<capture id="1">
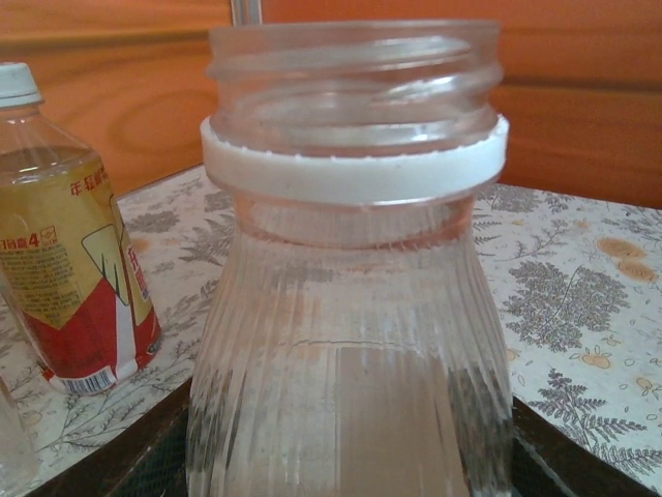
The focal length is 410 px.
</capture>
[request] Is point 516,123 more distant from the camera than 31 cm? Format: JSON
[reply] {"estimate": true}
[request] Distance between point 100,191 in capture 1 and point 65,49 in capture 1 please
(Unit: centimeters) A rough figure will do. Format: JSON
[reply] {"estimate_cm": 37}
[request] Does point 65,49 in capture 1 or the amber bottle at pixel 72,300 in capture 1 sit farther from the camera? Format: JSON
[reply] {"estimate": "point 65,49 in capture 1"}
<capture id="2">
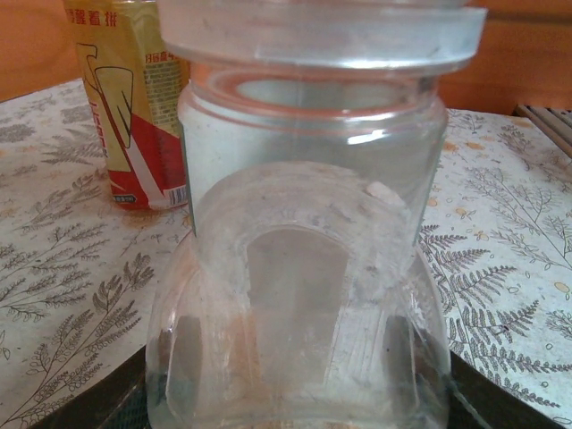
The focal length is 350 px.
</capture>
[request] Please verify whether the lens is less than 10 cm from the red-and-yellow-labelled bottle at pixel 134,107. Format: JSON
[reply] {"estimate": false}
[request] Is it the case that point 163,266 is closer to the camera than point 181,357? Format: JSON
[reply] {"estimate": false}
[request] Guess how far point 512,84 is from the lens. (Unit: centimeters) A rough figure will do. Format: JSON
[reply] {"estimate_cm": 54}
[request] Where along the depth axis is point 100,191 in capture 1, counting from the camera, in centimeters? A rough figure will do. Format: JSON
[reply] {"estimate_cm": 21}
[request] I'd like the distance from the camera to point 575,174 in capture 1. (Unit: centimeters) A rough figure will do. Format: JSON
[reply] {"estimate_cm": 53}
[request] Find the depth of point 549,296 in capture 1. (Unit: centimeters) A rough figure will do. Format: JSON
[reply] {"estimate_cm": 32}
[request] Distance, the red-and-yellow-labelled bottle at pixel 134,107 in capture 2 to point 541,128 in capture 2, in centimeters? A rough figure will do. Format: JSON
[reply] {"estimate_cm": 51}
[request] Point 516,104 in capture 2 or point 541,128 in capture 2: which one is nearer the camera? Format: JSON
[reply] {"estimate": "point 541,128 in capture 2"}
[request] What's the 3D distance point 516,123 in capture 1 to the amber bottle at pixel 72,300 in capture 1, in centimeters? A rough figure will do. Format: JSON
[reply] {"estimate_cm": 53}
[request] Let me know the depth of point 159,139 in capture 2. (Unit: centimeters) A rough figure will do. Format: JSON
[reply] {"estimate_cm": 23}
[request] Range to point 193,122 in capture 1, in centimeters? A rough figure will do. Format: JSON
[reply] {"estimate_cm": 65}
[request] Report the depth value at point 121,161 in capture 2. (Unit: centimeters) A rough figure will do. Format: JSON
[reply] {"estimate_cm": 23}
